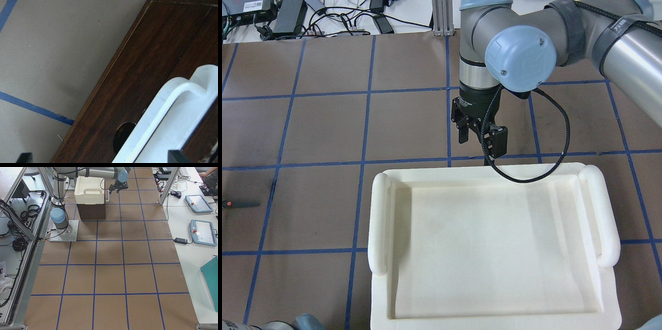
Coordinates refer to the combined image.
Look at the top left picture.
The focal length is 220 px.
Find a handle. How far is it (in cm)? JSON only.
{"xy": [157, 137], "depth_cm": 19.7}
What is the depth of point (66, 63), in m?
0.309
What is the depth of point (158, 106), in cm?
17.0
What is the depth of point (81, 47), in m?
0.309
